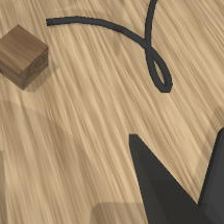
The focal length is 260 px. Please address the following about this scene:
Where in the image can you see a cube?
[20,56]

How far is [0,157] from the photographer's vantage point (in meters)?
0.148

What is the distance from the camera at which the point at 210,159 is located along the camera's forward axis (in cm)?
17.3

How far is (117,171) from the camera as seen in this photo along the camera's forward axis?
0.526ft

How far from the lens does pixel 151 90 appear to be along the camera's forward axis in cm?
18.1
